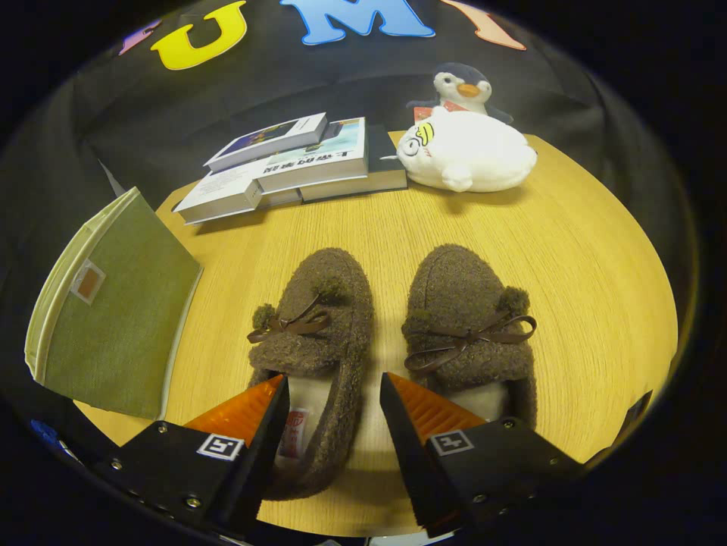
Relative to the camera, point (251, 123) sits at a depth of 530 millimetres.
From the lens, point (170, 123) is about 445 millimetres away.
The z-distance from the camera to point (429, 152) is 274 millimetres.
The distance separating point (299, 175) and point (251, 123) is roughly 459 millimetres.
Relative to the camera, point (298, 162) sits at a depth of 311 millimetres.
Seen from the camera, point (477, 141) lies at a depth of 242 millimetres.
